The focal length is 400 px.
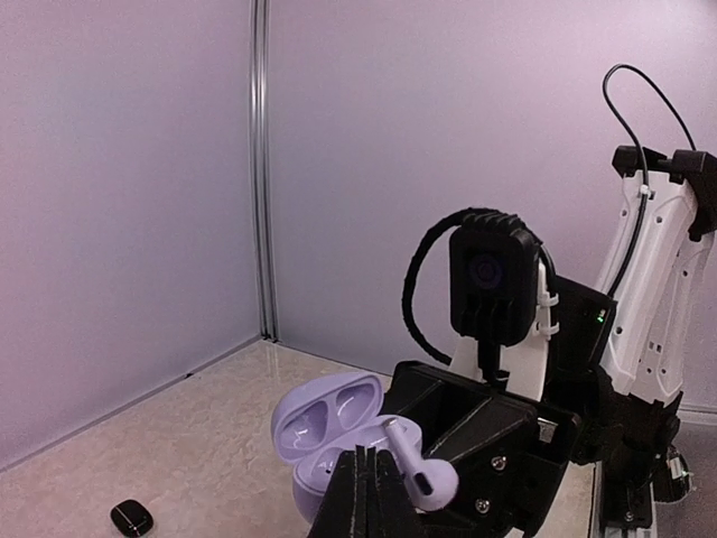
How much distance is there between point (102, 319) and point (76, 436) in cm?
20.3

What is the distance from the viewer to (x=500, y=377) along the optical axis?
177 mm

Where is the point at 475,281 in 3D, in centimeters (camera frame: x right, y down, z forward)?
(4.8, 0.5, 16.0)

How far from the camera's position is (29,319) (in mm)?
450

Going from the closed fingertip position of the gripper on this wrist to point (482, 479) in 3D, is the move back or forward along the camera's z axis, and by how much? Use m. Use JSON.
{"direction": "forward", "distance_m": 0.042}

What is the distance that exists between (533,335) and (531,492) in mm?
73

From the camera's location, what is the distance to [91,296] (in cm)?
54.6

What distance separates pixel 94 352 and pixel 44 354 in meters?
0.096

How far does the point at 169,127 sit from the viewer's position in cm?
63.9

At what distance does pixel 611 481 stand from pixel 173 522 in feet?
1.783

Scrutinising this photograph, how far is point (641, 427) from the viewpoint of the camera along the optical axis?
1.146ft

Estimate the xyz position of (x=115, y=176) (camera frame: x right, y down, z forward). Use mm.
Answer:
(-407, -155, 563)

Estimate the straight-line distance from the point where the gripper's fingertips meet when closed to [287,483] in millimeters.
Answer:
430

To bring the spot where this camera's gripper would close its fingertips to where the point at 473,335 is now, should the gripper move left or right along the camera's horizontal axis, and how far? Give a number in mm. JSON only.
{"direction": "right", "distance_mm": 48}

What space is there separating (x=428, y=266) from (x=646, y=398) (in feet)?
1.486

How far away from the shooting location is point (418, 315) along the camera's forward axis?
2.473 ft

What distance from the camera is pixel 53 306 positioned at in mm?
485

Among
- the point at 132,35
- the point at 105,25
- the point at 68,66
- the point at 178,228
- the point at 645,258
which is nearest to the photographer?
the point at 645,258

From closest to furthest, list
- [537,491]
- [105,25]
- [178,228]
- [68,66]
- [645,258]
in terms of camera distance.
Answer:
[537,491]
[645,258]
[68,66]
[105,25]
[178,228]

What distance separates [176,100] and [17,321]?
475 mm

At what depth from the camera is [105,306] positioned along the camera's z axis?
0.573m

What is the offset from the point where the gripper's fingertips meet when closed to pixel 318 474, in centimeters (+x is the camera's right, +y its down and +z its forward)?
(-1.2, 0.3, 0.0)

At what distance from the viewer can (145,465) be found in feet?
1.486

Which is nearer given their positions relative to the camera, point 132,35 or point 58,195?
point 58,195

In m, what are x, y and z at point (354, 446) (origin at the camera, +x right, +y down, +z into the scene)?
(-0.001, 0.048, 0.101)

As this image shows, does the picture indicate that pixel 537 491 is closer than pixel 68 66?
Yes

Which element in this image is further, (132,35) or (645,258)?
(132,35)
